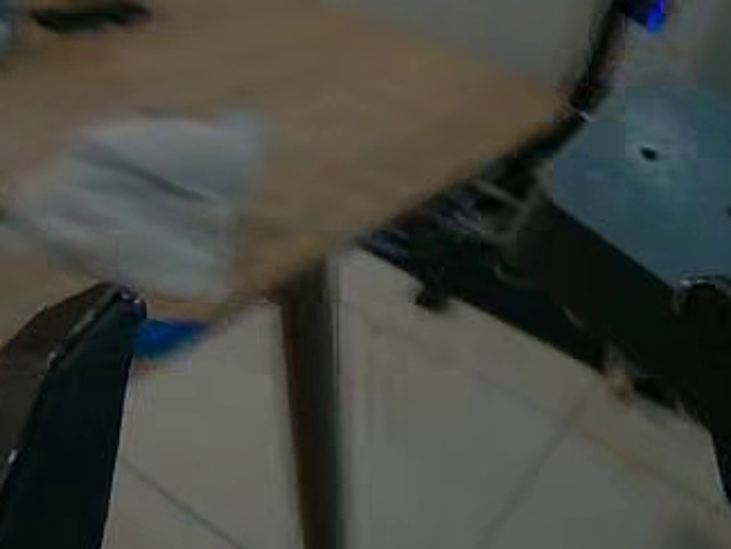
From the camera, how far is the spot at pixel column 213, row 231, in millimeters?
342 millimeters.

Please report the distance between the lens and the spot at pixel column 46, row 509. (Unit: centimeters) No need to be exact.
8 centimeters.

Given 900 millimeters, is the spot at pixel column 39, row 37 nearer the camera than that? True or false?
True.

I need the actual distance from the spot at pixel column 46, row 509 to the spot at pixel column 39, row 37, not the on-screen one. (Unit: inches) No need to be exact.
18 inches.

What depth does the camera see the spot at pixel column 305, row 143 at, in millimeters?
442 millimeters.

